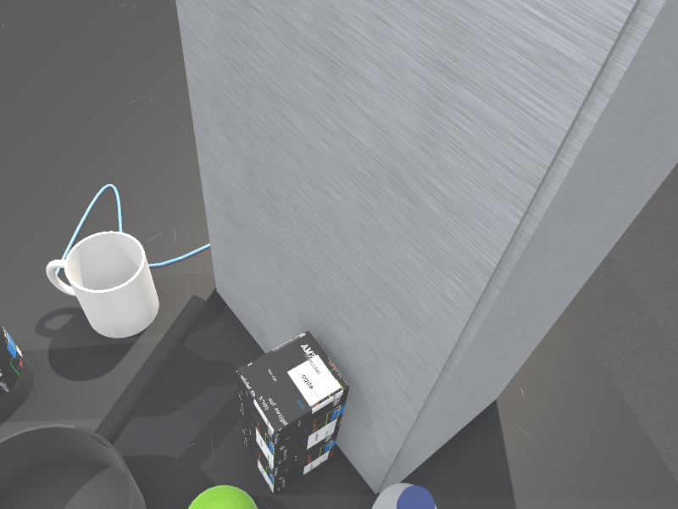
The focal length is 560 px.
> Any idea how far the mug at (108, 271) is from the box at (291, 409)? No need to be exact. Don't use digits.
three hundred eighty millimetres
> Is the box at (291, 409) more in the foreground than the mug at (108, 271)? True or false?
true
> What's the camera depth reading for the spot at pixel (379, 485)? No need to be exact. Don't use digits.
six hundred five millimetres
